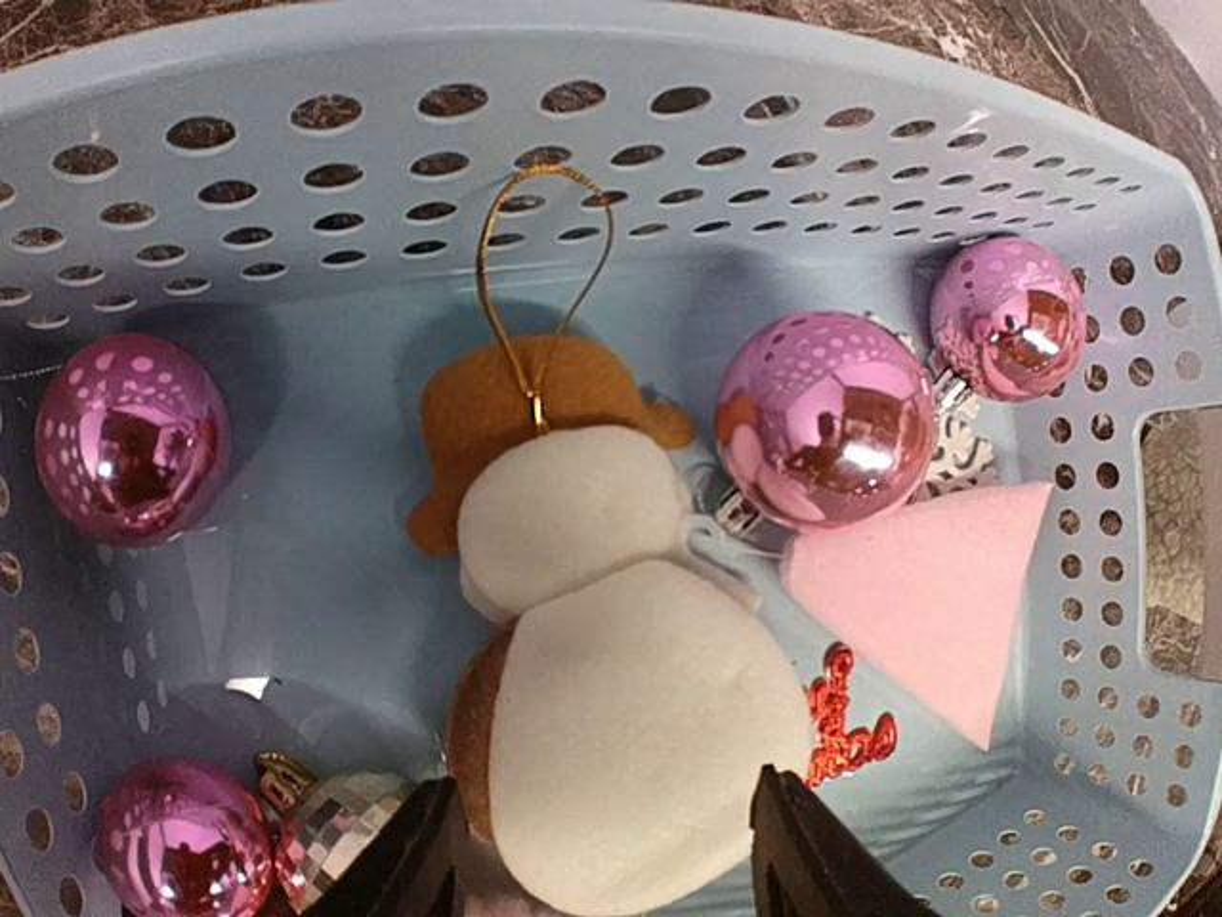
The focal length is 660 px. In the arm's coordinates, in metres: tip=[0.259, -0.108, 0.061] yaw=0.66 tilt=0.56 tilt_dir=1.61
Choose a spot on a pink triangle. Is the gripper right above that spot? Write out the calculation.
Pink triangle: at (919, 587)
Going straight down, the gripper lands at: (559, 745)
Error right in the picture ≈ 0.104 m
Error up in the picture ≈ 0.020 m
Picture right, in the arm's axes = (cos(yaw), sin(yaw)) = (cos(0.66), sin(0.66)) = (0.790, 0.613)
Picture up, in the arm's axes = (-sin(yaw), cos(yaw)) = (-0.613, 0.790)
Move = error right * picture right + error up * picture up = 0.104 * (0.790, 0.613) + 0.020 * (-0.613, 0.790) = (0.070, 0.080) m
Goal = tip + move = (0.259, -0.108) + (0.070, 0.080) = (0.329, -0.028) m
Length of the move = sqrt(0.070^2 + 0.080^2) = 0.106 m
Lined up (within 0.02 m)? 0.106 >= 0.02, so no
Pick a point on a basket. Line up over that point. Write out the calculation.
Basket: at (260, 190)
Going straight down, the gripper lands at: (559, 745)
Error right in the picture ≈ -0.050 m
Error up in the picture ≈ 0.092 m
Picture right, in the arm's axes = (cos(yaw), sin(yaw)) = (cos(0.66), sin(0.66)) = (0.790, 0.613)
Picture up, in the arm's axes = (-sin(yaw), cos(yaw)) = (-0.613, 0.790)
Move = error right * picture right + error up * picture up = -0.050 * (0.790, 0.613) + 0.092 * (-0.613, 0.790) = (-0.096, 0.042) m
Goal = tip + move = (0.259, -0.108) + (-0.096, 0.042) = (0.163, -0.066) m
Length of the move = sqrt((-0.096)^2 + 0.042^2) = 0.105 m
Lined up already (within 0.02 m)? 0.105 >= 0.02, so no
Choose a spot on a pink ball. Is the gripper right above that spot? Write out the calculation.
Pink ball: at (825, 402)
Going straight down, the gripper lands at: (559, 745)
Error right in the picture ≈ 0.049 m
Error up in the picture ≈ 0.065 m
Picture right, in the arm's axes = (cos(yaw), sin(yaw)) = (cos(0.66), sin(0.66)) = (0.790, 0.613)
Picture up, in the arm's axes = (-sin(yaw), cos(yaw)) = (-0.613, 0.790)
Move = error right * picture right + error up * picture up = 0.049 * (0.790, 0.613) + 0.065 * (-0.613, 0.790) = (-0.001, 0.081) m
Goal = tip + move = (0.259, -0.108) + (-0.001, 0.081) = (0.258, -0.027) m
Length of the move = sqrt((-0.001)^2 + 0.081^2) = 0.081 m
Lined up (within 0.02 m)? 0.081 >= 0.02, so no
